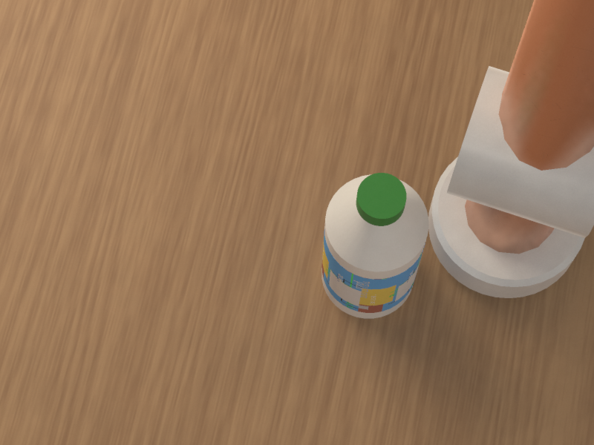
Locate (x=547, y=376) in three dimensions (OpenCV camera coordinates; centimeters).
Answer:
(17.5, 10.7, 93.5)

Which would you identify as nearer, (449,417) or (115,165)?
(449,417)

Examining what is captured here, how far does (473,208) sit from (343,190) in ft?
0.34

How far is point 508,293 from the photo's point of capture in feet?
3.08

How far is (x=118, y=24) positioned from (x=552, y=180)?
388 millimetres

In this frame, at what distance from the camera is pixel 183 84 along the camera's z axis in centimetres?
100.9

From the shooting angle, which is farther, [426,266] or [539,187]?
[426,266]

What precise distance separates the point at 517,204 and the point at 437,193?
13.0cm

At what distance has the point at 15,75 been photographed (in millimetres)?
1011

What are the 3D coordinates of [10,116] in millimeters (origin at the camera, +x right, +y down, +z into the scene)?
(-213, -79, 1000)

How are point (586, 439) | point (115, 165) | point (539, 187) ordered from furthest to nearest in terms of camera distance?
point (115, 165) > point (586, 439) > point (539, 187)

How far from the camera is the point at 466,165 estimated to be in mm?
810

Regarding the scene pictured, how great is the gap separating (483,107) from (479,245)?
0.15 metres

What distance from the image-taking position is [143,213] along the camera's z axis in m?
0.97

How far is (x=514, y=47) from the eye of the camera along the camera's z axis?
1021mm

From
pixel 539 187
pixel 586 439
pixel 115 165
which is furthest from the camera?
pixel 115 165

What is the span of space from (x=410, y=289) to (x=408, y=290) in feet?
0.05

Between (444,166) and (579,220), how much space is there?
0.19 m

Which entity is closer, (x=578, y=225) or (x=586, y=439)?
(x=578, y=225)

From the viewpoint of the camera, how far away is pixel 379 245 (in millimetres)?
832

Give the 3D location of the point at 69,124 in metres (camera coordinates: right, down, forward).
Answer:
(-0.169, -0.073, 0.998)

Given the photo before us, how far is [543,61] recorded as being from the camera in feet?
2.39

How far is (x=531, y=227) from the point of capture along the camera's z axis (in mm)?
876
